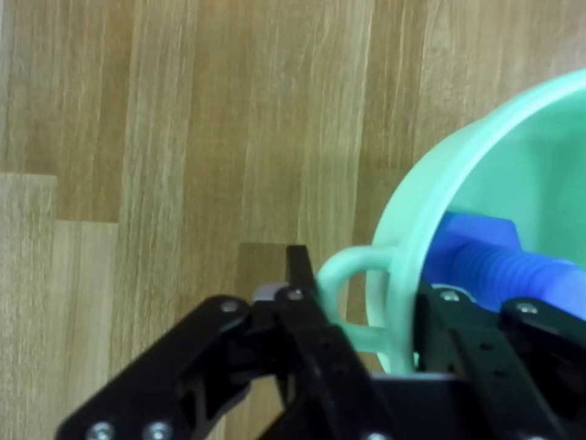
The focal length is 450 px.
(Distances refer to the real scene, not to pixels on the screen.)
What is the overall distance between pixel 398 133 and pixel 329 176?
41 mm

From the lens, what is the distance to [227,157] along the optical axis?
21.0cm

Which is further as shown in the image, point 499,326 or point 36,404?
point 36,404

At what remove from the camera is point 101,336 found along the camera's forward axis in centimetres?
20.5

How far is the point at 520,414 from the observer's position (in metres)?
0.08

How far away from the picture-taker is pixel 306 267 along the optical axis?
0.15 metres

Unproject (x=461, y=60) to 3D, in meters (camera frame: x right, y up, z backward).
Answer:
(0.083, 0.079, -0.228)

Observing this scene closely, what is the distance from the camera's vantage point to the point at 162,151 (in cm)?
20.4

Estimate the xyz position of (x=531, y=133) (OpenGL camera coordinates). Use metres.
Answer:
(0.100, 0.037, -0.196)

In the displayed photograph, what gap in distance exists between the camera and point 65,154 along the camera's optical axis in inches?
7.74

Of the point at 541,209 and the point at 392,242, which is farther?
the point at 541,209

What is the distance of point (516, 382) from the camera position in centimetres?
8.8

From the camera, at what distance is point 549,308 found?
12.3cm

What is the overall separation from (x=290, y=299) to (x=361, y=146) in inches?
4.61

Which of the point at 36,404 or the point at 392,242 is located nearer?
the point at 392,242

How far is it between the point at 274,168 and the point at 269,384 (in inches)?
4.23

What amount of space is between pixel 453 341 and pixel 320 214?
0.401 ft
